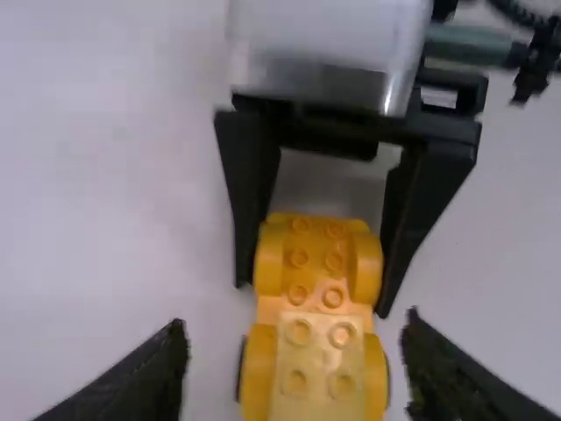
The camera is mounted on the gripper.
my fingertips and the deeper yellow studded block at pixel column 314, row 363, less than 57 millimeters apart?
yep
